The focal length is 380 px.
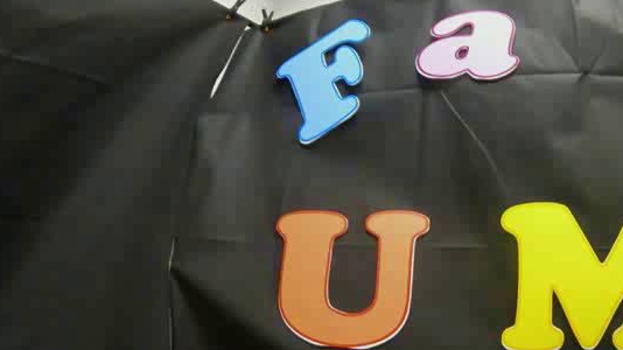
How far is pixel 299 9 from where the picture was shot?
3.432 feet

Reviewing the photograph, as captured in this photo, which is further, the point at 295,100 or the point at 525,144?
the point at 295,100

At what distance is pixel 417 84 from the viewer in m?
0.790

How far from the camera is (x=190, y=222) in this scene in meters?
0.860

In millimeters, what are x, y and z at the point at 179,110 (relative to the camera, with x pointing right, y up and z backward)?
(-354, 201, -920)

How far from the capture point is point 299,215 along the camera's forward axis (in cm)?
77.1

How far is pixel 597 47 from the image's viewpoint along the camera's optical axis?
1.919ft

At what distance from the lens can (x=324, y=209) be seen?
763 mm

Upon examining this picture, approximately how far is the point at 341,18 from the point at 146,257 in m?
0.807

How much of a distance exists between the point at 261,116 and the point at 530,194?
65.3 cm

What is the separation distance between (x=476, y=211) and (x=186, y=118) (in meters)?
0.747

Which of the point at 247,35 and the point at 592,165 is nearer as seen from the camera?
the point at 592,165

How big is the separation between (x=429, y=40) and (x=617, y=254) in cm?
67.3

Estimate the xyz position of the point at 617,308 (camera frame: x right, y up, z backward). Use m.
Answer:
(0.481, -0.229, -0.409)

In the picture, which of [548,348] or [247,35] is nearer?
[548,348]

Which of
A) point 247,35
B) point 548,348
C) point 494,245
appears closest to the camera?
point 548,348

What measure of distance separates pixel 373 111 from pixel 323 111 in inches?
4.73

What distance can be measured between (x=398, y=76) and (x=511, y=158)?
0.345 m

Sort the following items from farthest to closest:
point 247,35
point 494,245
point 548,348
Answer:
1. point 247,35
2. point 494,245
3. point 548,348

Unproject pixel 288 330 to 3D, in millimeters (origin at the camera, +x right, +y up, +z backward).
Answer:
(-62, -334, -681)

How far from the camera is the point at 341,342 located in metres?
0.627

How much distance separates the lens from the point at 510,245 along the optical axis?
55.5cm

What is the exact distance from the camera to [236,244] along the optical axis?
798 millimetres
